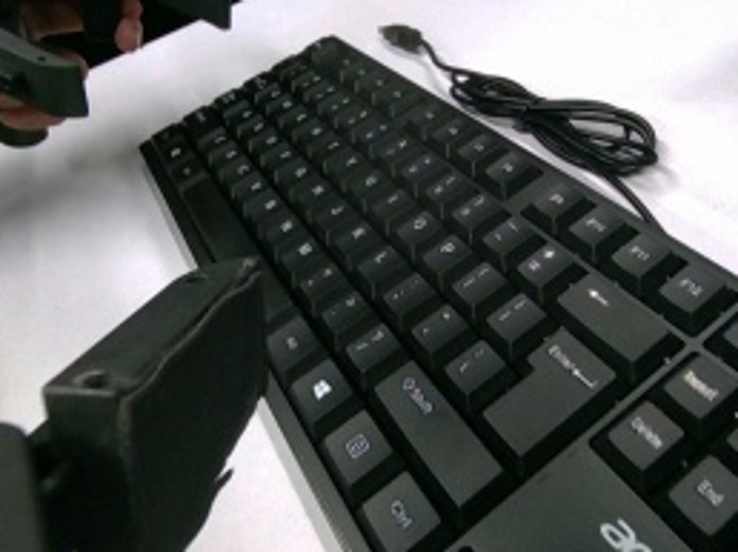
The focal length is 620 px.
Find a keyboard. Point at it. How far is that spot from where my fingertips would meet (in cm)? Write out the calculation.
Where the fingertips would meet: at (503, 276), depth ~ 11.2 cm
Keyboard: at (536, 433), depth ~ 15.6 cm
Forward = object depth - fingertip depth = 15.6 - 11.2 = 4.4 cm
Right of the fingertips ~ 1.2 cm
Down from the fingertips ~ 4.2 cm
Distance = sqrt(forward**2 + right**2 + down**2) = sqrt(4.4**2 + 1.2**2 + 4.2**2) = 6.2 cm
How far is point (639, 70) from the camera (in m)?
0.299
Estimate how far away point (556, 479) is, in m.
0.150
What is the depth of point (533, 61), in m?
0.330
